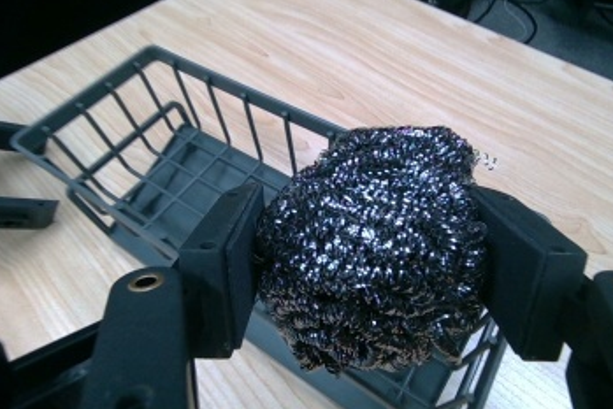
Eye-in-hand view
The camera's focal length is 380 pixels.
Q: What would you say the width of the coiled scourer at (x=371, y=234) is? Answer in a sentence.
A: To grasp the coiled scourer at (x=371, y=234), the gripper must open about 4.9cm.
